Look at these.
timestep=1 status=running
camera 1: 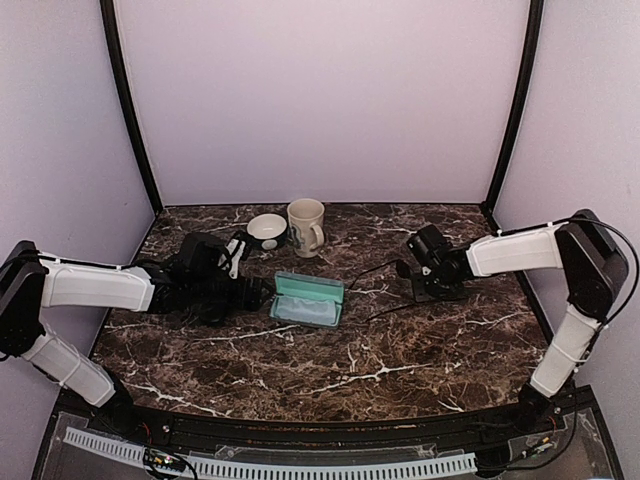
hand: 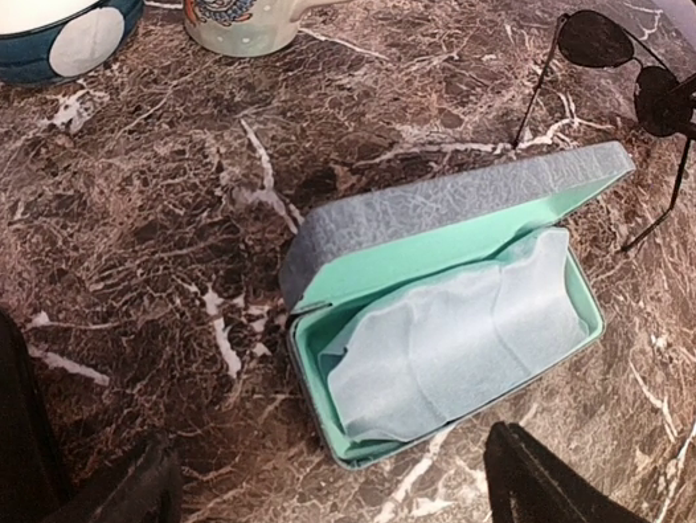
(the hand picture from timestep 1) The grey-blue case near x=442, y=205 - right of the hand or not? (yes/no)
Yes

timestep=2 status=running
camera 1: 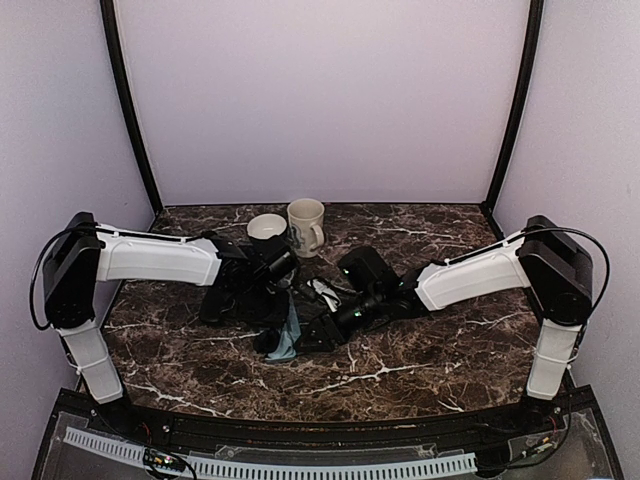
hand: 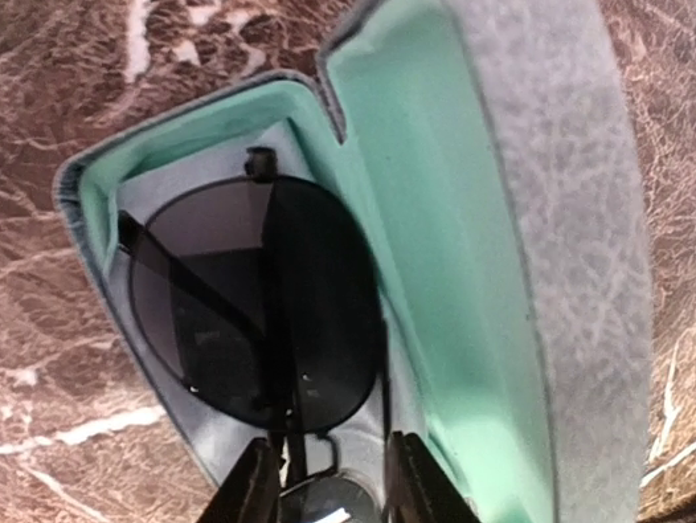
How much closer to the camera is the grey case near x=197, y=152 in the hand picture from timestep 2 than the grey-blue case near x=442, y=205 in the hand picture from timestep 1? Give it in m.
0.025 m

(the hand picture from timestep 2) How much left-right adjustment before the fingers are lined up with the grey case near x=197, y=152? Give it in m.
0.034 m to the left

